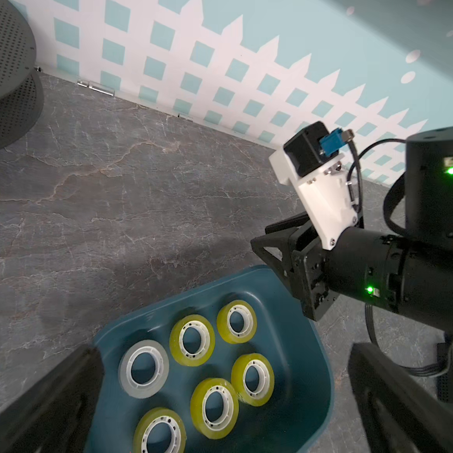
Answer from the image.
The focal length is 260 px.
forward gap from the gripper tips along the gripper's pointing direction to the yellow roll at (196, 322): 14.9 cm.
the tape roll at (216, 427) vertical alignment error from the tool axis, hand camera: Down by 21.1 cm.
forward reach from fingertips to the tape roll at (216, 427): 8.0 cm.
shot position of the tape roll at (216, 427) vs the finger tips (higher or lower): Lower.
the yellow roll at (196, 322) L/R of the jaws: Left.
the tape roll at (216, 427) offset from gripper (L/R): Left by 0.5 cm.
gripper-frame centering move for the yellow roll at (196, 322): Left by 2.8 cm, then down by 15.0 cm.
